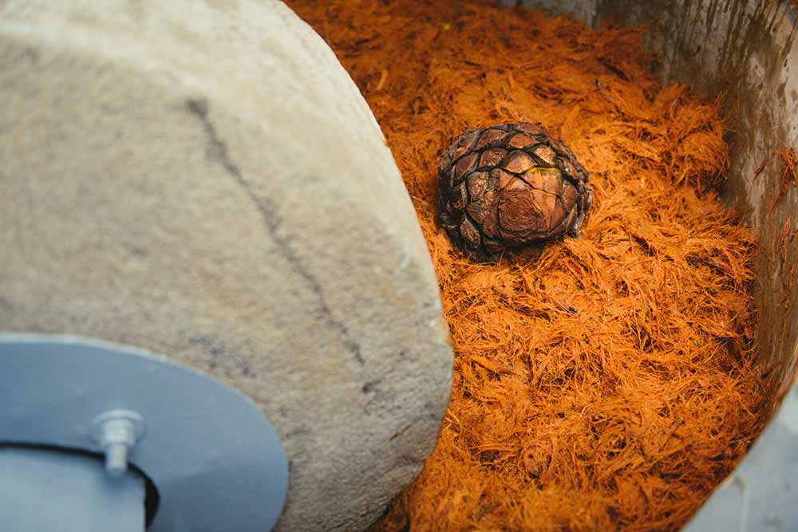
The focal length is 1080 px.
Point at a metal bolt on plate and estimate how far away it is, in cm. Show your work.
Location: (117, 437)
Edges: (113, 476), (120, 410)
Size in pixels = √((120 - 113)² + (476 - 410)²) = 66 px
True size ≈ 8.0 cm
Distance from the camera = focal length · true size / size in pixels = 1080 · 8.0 / 66 = 130.9 cm
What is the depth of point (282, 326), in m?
1.30
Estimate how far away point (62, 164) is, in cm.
119.1
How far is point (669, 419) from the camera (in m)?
1.58
